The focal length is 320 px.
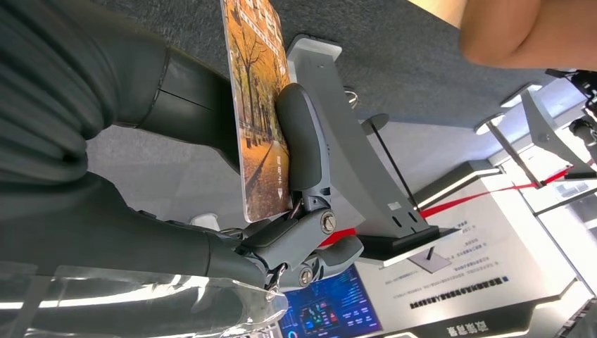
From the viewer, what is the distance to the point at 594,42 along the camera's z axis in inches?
17.91

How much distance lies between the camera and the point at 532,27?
0.479 m

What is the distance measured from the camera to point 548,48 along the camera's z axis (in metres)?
0.486
